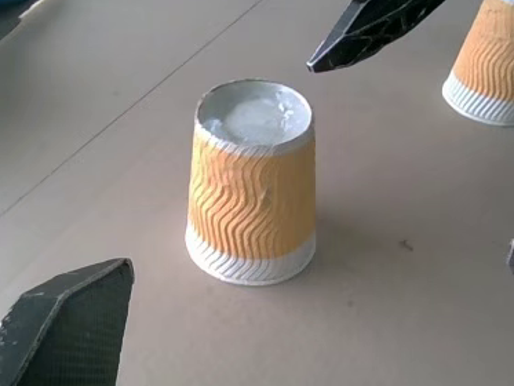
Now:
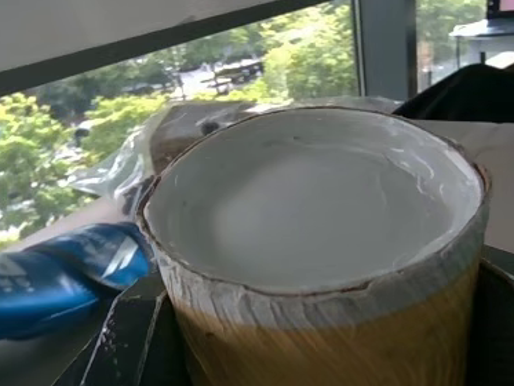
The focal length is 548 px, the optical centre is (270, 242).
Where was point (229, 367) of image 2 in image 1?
on the gripper
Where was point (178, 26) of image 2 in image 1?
out of view
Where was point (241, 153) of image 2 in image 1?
moved
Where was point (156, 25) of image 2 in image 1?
out of view
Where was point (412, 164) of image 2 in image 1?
moved
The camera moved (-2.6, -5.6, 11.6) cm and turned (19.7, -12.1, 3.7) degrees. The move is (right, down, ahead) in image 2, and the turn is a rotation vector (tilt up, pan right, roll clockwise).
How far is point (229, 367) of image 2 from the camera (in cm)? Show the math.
Same point in image 1: it moves with the camera, so can't triangulate
Depth ≈ 7.3 cm
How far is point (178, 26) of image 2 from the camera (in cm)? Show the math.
Same point in image 1: out of view, so can't triangulate
Depth ≈ 84.3 cm
